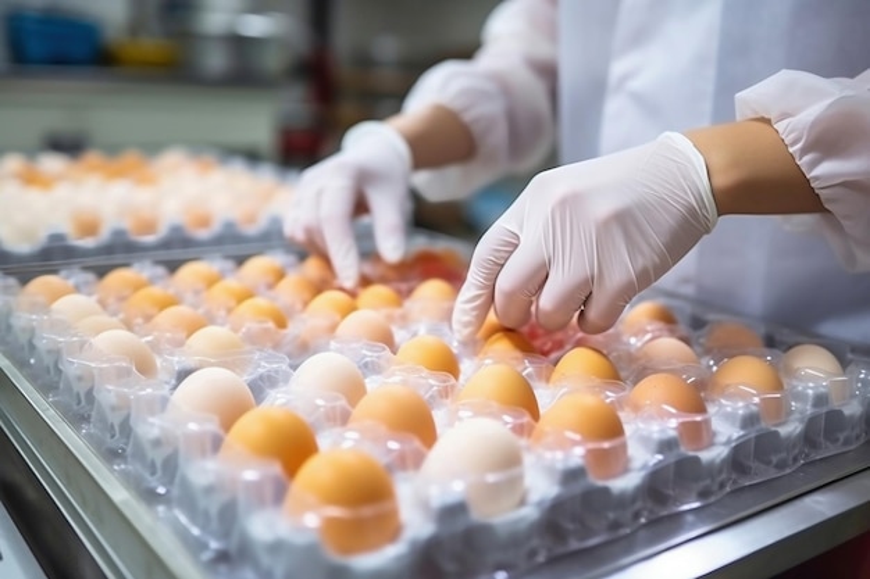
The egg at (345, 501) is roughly 5 centimetres across.
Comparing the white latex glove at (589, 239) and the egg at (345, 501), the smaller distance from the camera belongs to the egg.
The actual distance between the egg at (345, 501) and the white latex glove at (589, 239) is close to 22 centimetres.
